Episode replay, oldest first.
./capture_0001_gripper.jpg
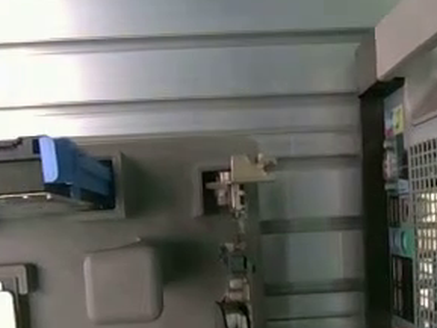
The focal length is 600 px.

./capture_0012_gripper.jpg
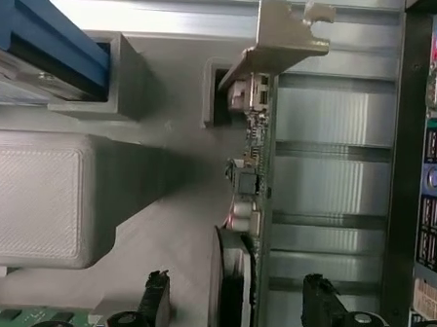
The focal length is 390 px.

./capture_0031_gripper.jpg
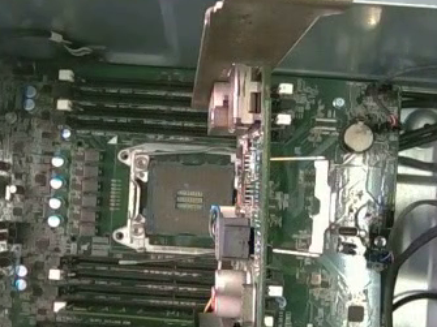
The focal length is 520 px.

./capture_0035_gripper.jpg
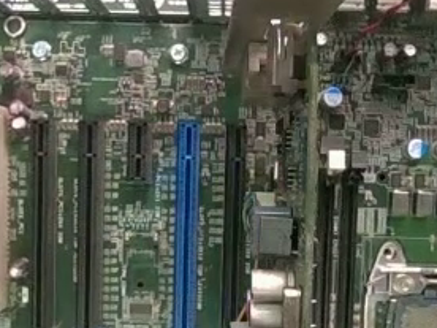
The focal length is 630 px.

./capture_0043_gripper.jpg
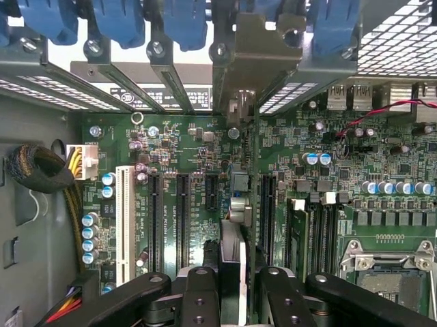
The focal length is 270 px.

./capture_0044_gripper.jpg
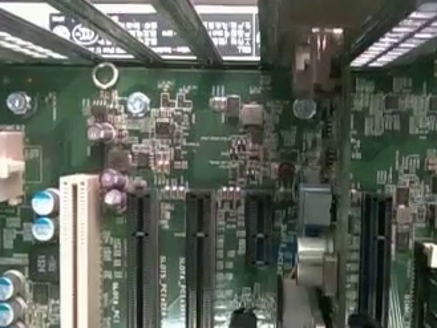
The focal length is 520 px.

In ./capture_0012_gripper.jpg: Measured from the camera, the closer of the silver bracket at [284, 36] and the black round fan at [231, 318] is the silver bracket.
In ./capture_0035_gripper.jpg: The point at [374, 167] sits 0.267 metres from the camera.
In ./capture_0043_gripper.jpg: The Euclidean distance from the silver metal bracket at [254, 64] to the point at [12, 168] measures 0.127 metres.
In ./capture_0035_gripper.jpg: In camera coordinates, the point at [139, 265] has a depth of 0.266 metres.
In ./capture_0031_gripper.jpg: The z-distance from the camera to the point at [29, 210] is 0.353 metres.
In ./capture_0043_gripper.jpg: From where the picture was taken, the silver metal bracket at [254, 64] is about 0.088 metres away.
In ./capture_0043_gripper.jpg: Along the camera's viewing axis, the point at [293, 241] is 0.192 metres out.
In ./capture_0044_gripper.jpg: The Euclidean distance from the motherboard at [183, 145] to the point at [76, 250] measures 0.050 metres.
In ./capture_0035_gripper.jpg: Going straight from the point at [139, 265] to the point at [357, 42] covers 0.132 metres.
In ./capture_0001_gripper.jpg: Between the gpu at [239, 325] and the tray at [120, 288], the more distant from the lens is the gpu.
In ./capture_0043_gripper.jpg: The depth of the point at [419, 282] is 0.203 metres.
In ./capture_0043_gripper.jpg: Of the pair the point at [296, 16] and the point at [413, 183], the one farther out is the point at [413, 183].
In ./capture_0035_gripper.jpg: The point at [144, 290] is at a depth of 0.266 metres.
